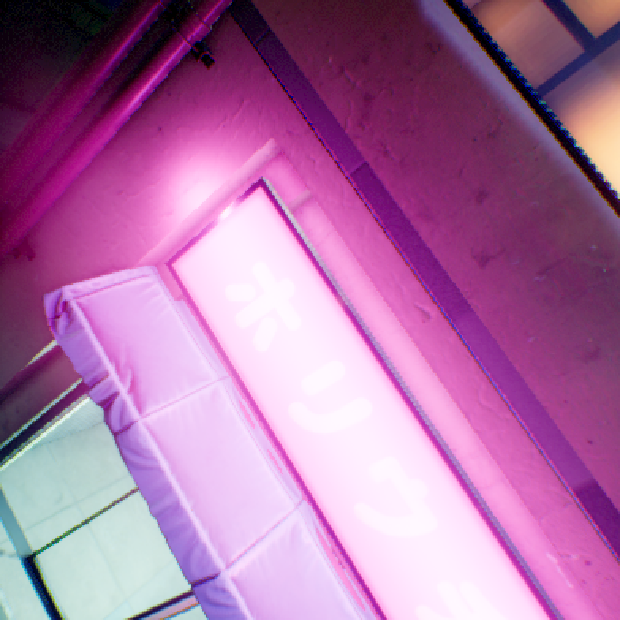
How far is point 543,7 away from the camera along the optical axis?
12.7 ft

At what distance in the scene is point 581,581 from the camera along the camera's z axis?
339 cm

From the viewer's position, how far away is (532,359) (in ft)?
11.2

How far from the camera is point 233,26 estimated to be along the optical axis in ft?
12.9

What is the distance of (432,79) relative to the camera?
352cm

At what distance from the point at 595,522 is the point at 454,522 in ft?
2.73

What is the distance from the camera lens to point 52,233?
464 centimetres

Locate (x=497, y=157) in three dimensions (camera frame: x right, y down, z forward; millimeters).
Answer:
(1142, -949, 3426)

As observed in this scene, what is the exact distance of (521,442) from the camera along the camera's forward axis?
3.46 meters

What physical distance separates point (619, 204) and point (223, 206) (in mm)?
2778

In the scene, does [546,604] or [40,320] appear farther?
[40,320]

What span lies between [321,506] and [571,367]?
6.65 ft

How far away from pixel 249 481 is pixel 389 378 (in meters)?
1.48

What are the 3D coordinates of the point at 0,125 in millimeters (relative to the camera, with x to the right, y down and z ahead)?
(-13508, -8036, 20761)

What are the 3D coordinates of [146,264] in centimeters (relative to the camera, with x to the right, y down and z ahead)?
(-151, -41, 448)

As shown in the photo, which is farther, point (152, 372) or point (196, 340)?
point (196, 340)

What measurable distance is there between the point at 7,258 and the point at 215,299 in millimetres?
2443

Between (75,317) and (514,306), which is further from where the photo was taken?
(75,317)

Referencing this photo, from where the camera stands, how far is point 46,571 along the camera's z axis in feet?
18.9

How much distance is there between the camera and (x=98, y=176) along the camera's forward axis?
442 centimetres

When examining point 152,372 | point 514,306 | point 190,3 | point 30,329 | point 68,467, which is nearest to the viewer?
point 514,306

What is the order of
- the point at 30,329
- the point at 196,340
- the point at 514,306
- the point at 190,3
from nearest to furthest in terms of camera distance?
the point at 514,306
the point at 190,3
the point at 196,340
the point at 30,329

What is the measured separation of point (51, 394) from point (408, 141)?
4.30m
